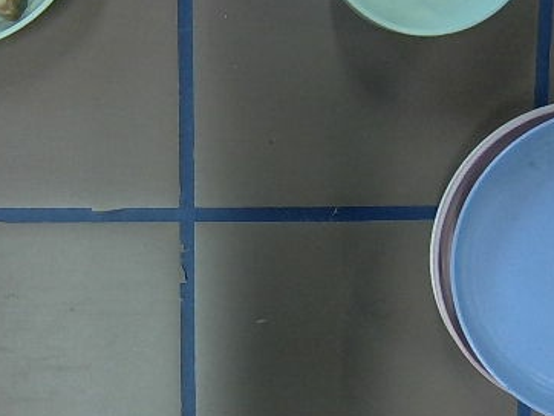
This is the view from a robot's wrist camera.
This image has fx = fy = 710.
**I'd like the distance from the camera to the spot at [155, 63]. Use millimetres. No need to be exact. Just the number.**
478

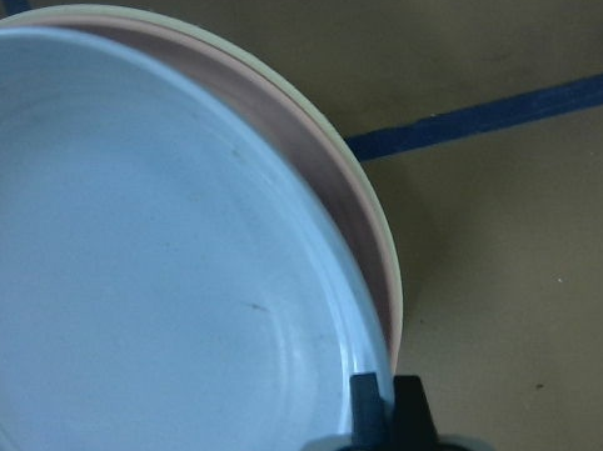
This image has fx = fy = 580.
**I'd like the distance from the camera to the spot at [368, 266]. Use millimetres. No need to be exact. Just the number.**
186

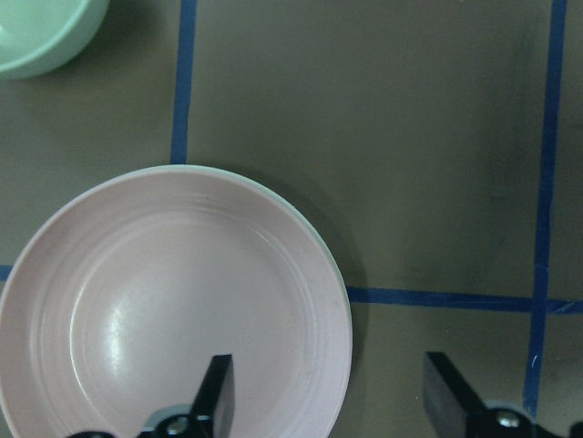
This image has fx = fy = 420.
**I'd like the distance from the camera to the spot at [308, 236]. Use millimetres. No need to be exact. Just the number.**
256

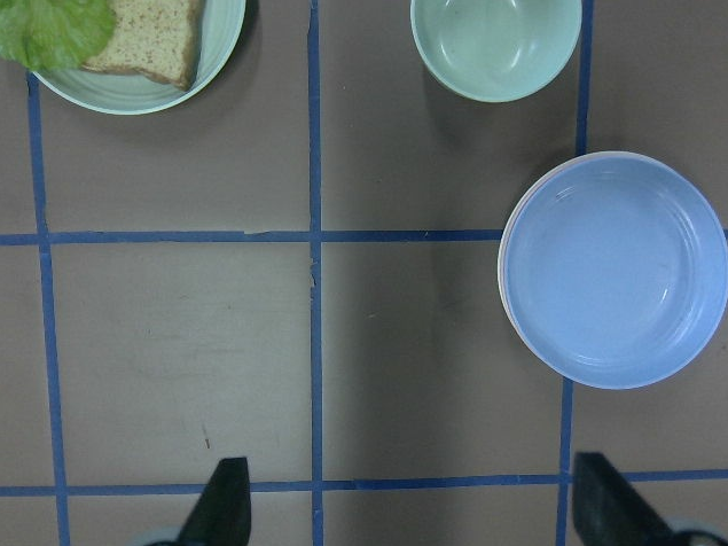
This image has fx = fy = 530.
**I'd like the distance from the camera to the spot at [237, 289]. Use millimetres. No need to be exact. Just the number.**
487

